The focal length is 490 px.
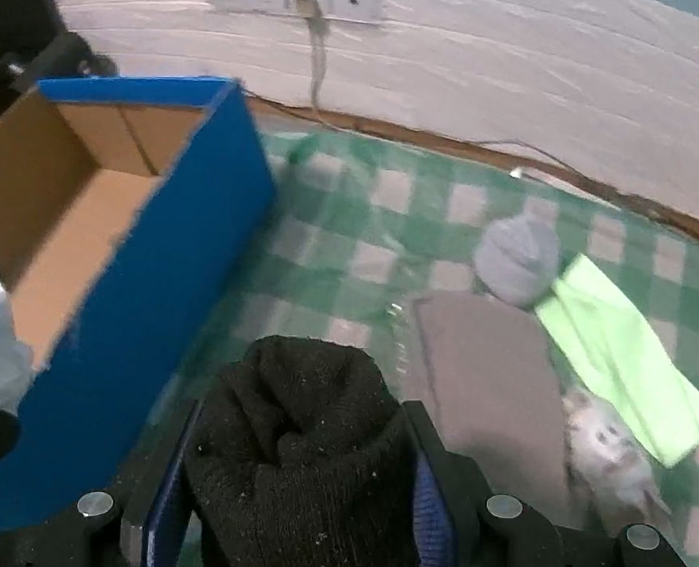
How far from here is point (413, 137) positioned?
924 millimetres

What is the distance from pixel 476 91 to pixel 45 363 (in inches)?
31.48

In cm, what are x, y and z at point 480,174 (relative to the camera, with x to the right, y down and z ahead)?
(10.6, -8.7, 37.8)

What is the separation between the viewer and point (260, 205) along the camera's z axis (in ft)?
1.160

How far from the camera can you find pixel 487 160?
0.899 meters

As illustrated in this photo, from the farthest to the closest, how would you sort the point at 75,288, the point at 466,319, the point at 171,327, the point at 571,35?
the point at 571,35, the point at 75,288, the point at 466,319, the point at 171,327

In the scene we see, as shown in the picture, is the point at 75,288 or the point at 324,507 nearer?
the point at 324,507

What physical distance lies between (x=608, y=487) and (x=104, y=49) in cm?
129.1

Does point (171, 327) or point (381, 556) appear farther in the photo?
point (171, 327)

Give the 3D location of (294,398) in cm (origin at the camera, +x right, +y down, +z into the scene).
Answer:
(-1.2, 2.5, 10.2)

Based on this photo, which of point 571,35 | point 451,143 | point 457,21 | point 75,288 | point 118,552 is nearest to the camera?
point 118,552

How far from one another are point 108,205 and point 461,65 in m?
0.627

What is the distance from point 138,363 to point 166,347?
0.027 metres

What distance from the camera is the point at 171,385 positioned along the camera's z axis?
289mm

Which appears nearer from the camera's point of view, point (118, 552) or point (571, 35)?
point (118, 552)

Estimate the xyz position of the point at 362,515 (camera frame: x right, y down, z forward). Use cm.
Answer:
(0.3, 4.3, 8.4)

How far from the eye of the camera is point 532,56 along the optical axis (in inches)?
27.28

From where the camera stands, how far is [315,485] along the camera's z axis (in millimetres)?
83

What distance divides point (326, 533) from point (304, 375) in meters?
0.036

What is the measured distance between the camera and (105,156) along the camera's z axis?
40.7cm

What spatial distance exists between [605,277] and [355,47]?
0.660 m

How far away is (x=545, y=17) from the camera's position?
2.047 ft

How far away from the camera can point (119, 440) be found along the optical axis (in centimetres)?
25.1
